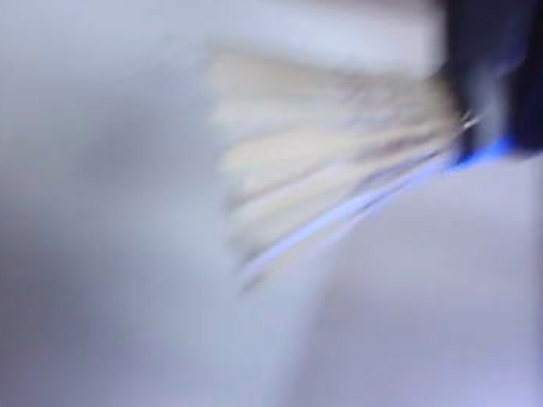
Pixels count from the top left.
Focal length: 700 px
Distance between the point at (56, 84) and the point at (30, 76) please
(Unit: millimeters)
It's about 12 mm.

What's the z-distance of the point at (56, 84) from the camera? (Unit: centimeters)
It's 33.2 cm away.

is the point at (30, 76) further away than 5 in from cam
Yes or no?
Yes.

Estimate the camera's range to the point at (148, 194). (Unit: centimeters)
That's 30.9 cm.

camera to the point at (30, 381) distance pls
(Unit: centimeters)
The point at (30, 381) sits about 25.0 cm away.

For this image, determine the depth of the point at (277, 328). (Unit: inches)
Close to 11.4 in.

